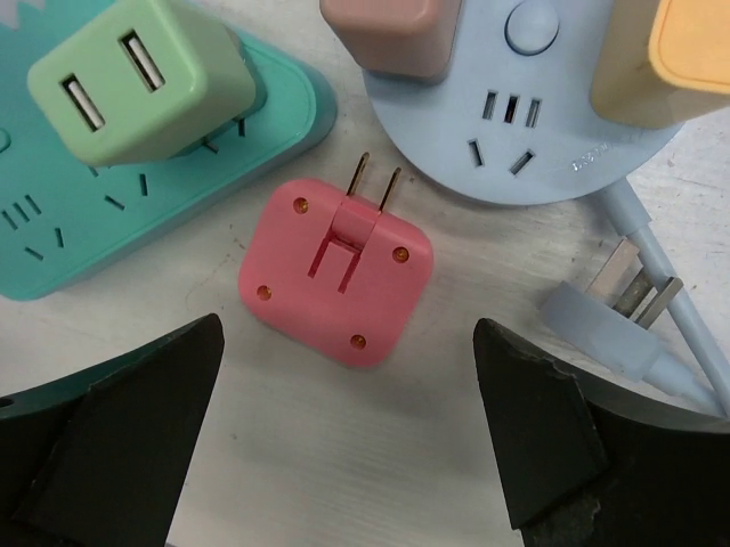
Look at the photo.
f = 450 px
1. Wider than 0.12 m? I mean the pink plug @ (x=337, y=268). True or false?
false
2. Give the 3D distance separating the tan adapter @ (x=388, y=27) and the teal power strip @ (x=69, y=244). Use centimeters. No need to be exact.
about 14 cm
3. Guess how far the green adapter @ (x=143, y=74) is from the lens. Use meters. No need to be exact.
about 0.10 m
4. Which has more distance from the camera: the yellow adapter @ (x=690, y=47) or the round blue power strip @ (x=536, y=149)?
the round blue power strip
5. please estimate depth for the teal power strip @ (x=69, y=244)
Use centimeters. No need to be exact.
about 16 cm
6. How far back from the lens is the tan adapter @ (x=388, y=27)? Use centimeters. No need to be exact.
about 9 cm
